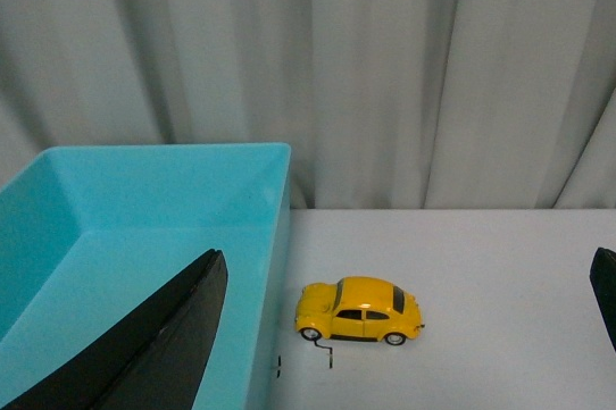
how much do i slide the jaws over and up or down so they're lined up on the yellow beetle toy at <359, 308>
(Unit: meters) Positive means right and up. (-0.010, -0.215)
Camera distance of the yellow beetle toy at <359, 308> in meters? 0.361
